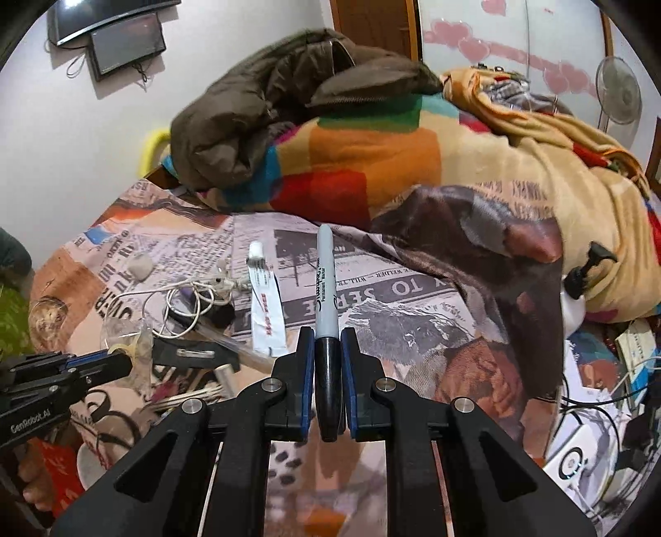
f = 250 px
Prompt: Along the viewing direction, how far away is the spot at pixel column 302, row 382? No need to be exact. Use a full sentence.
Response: Seen from the camera, the spot at pixel column 302, row 382 lies at a depth of 8 cm.

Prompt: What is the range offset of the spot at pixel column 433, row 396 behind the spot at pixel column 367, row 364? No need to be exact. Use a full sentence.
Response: Seen from the camera, the spot at pixel column 433, row 396 lies further off than the spot at pixel column 367, row 364 by about 8 cm.

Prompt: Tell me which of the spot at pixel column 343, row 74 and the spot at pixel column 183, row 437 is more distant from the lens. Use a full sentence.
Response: Comparing the spot at pixel column 343, row 74 with the spot at pixel column 183, row 437, the object at greater depth is the spot at pixel column 343, row 74.

